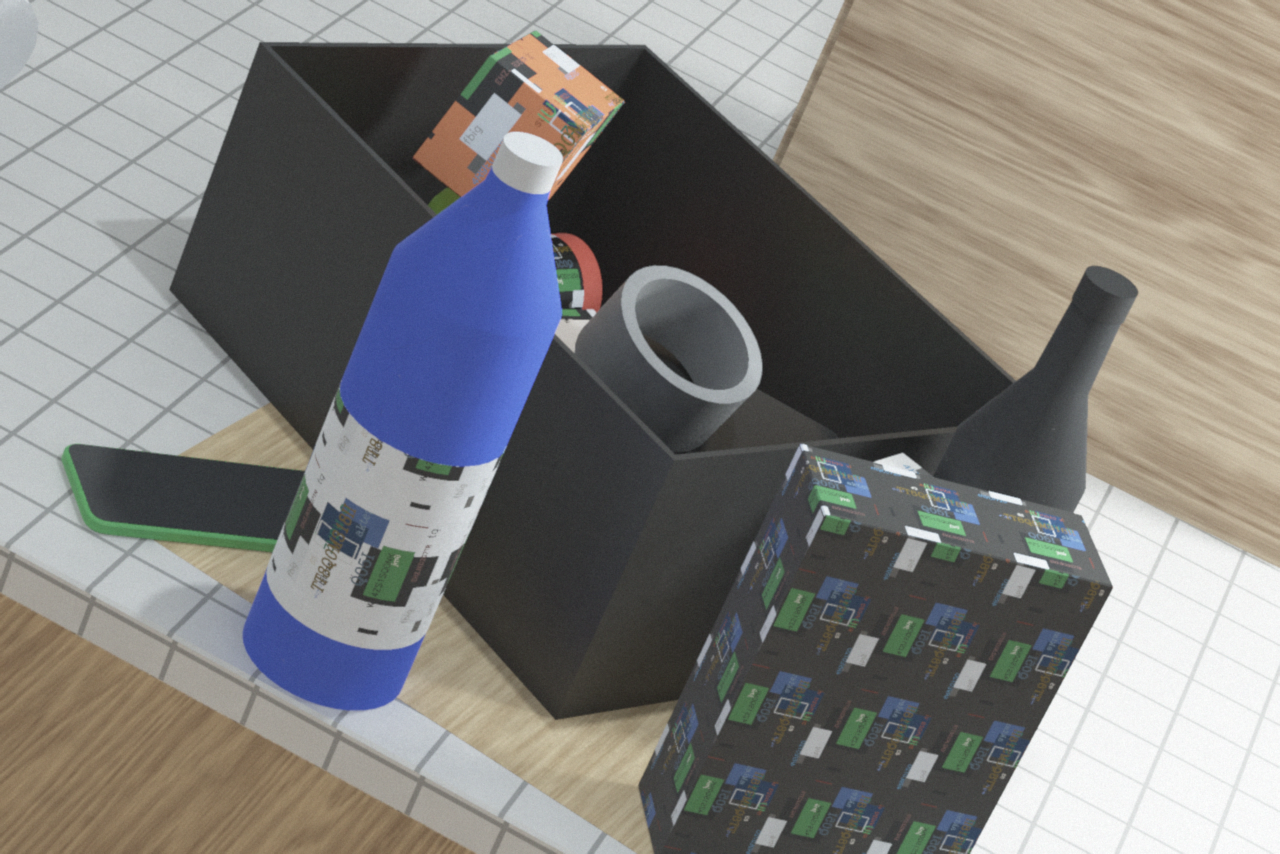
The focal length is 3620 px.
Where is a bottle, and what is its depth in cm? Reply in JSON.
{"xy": [412, 440], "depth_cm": 175.6}
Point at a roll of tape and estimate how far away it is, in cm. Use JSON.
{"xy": [689, 338], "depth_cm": 205.4}
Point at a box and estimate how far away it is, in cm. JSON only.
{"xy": [518, 102], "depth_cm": 201.0}
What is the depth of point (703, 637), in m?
1.94
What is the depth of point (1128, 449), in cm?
236.4
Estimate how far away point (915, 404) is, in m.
2.10
